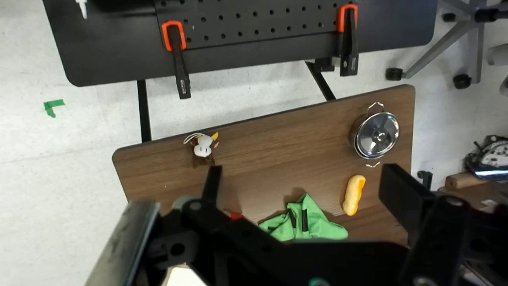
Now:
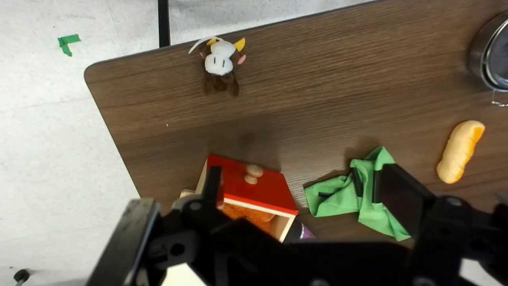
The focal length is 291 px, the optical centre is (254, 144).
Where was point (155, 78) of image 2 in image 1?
[159, 157]
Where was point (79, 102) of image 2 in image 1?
[58, 156]
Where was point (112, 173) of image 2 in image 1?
[84, 221]
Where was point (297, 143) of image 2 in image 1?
[252, 194]
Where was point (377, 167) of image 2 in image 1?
[303, 207]
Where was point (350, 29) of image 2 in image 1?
[280, 125]
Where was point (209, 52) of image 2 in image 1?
[197, 143]
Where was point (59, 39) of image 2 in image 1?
[45, 103]
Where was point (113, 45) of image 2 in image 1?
[94, 108]
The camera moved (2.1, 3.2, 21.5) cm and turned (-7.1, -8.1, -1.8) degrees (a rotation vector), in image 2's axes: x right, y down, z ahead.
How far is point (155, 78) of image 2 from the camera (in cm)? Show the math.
Match in image 1: (159, 157)
Lens distortion: small
Without the rotation = (159, 157) rotated by (7.1, 8.1, 1.8) degrees = (203, 119)
Shift in x = 203 - 155 = 48 px
Pixels from centre = 203 - 254 = -51 px
Depth = (focal length * move right - pixels from centre * move ahead) / shift = (291 * 2.1 - (-51) * 21.5) / 48 = (611.1 - (-1096.5)) / 48 = 1707.6 / 48 = 35.6 cm
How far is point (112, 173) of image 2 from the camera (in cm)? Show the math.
Match in image 1: (84, 221)
Lens distortion: small
Without the rotation = (84, 221) rotated by (7.1, 8.1, 1.8) degrees = (137, 175)
Shift in x = 137 - 112 = 25 px
Pixels from centre = 137 - 254 = -117 px
Depth = (focal length * move right - pixels from centre * move ahead) / shift = (291 * 2.1 - (-117) * 21.5) / 25 = (611.1 - (-2515.5)) / 25 = 3126.6 / 25 = 125.1 cm
